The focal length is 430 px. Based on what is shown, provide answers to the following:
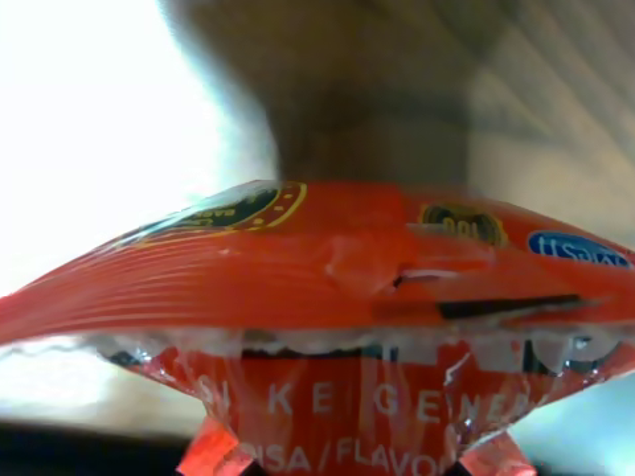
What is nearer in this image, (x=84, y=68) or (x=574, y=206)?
(x=84, y=68)

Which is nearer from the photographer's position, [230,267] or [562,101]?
[230,267]

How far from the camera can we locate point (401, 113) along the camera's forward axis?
0.124m

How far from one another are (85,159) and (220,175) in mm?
35

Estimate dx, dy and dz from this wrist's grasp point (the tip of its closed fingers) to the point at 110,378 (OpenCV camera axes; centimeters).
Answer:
(-8.8, 2.1, 7.9)

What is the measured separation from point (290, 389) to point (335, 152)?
0.084 meters

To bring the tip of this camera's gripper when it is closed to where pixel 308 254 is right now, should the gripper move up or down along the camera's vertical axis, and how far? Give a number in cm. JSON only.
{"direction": "up", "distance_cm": 3.1}

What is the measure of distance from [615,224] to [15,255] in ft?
0.708

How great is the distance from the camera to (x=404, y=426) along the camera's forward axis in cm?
5.8

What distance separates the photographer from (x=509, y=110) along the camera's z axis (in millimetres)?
128

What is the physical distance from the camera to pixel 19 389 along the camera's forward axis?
17.0 cm

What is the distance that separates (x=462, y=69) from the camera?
118 mm

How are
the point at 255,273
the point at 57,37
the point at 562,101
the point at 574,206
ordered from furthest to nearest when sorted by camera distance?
the point at 574,206
the point at 562,101
the point at 57,37
the point at 255,273

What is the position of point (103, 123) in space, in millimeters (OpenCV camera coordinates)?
(-55, -30, 116)

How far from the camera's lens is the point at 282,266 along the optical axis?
0.205ft

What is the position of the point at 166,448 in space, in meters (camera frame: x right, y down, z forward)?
(-0.070, 0.098, 0.204)

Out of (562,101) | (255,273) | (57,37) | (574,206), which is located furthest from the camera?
(574,206)

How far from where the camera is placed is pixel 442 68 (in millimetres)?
117

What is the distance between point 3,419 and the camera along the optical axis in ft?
0.584

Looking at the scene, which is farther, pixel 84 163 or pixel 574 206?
pixel 574 206

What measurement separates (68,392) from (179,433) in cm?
5.0

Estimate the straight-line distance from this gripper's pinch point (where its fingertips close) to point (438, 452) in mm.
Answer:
39

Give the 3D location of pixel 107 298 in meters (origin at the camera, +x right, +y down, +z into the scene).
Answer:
(-0.029, 0.009, 0.063)

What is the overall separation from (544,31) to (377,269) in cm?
9.8

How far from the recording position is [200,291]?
0.199ft

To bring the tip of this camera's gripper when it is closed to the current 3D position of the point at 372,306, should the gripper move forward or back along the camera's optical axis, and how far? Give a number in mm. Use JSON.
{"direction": "back", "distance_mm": 38}

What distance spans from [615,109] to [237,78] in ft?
0.394
